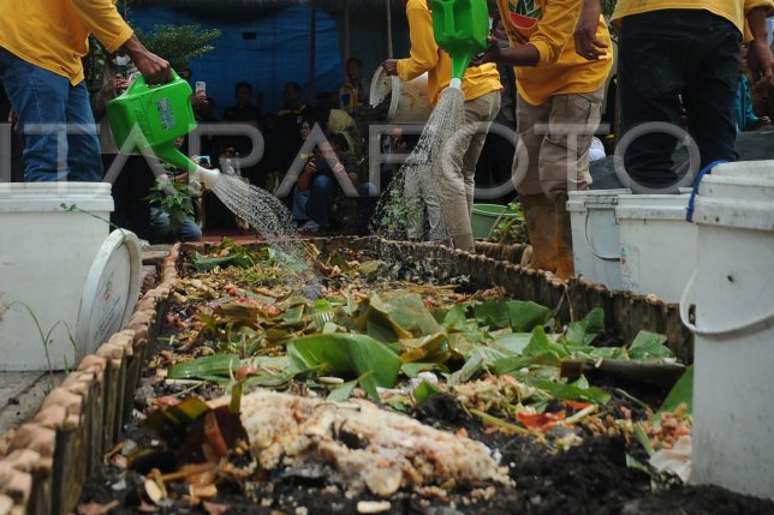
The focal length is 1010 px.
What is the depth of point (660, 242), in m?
3.414
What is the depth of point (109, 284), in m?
3.053
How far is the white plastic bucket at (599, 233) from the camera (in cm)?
398.0
